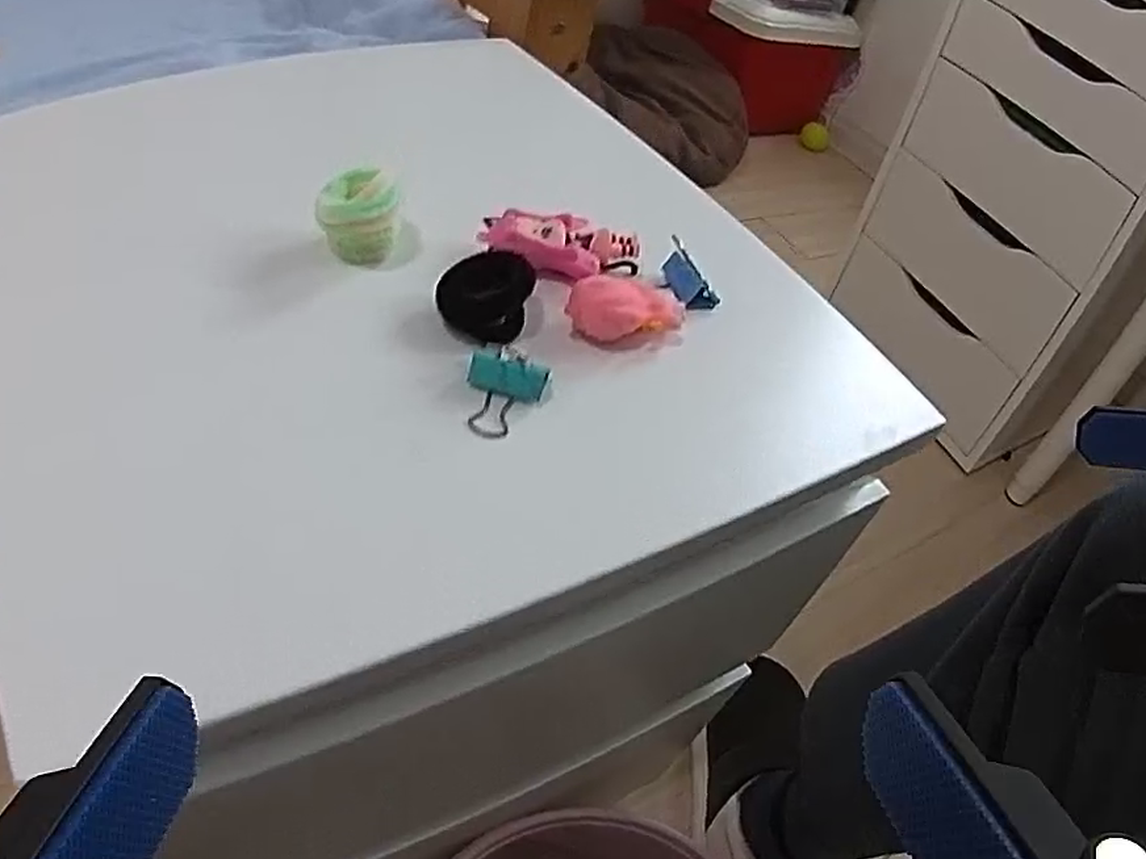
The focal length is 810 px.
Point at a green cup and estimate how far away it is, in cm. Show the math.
Pixel: (360, 216)
Endpoints: (318, 227), (398, 210)
Apparent span = √((398 − 318)² + (227 − 210)²) = 82 px
Physical span ≈ 3.1 cm
Distance from the camera = focal length × physical span / apparent span = 810 × 3.1 / 82 = 30.6 cm
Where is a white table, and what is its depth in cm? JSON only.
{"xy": [209, 417], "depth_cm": 24.4}
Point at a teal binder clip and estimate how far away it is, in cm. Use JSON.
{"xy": [507, 384], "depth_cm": 26.7}
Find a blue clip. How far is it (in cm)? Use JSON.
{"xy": [691, 279], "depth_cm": 31.9}
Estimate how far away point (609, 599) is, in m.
0.273
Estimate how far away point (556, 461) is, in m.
0.256
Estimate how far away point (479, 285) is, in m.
0.280
